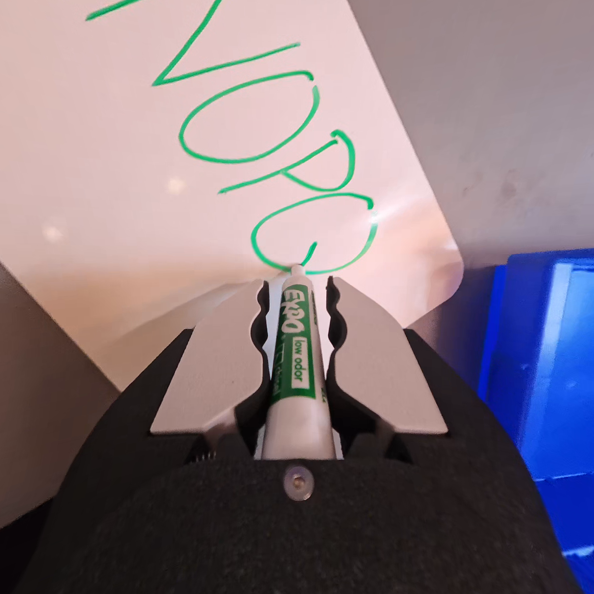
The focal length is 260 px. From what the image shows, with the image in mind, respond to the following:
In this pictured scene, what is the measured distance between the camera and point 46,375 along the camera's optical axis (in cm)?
15.0

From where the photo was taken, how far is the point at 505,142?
0.174 meters

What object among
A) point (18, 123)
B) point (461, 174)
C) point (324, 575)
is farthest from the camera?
point (461, 174)

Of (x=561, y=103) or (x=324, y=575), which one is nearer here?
(x=324, y=575)

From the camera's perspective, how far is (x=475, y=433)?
61mm

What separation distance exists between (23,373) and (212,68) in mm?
197

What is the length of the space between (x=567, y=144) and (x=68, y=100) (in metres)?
0.307

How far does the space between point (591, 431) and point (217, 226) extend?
0.354m

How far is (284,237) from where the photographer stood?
0.523ft

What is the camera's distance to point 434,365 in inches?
3.10

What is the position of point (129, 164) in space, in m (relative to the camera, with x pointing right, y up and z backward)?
(-0.089, 0.070, -0.140)

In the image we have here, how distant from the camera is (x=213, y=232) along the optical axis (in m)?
0.152

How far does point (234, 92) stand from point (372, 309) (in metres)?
0.138

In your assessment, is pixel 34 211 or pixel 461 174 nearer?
pixel 34 211

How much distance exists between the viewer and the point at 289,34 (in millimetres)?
143

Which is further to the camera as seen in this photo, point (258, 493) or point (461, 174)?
point (461, 174)

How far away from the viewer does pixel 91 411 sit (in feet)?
0.516

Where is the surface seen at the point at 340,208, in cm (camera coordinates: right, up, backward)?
(2.7, 5.5, -16.2)

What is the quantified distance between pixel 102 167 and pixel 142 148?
2.2 centimetres

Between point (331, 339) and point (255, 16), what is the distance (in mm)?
172

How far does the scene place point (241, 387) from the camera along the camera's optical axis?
0.072 m

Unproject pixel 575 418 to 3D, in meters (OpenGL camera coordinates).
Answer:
(0.240, -0.105, -0.222)

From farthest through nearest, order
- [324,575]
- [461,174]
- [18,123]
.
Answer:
1. [461,174]
2. [18,123]
3. [324,575]
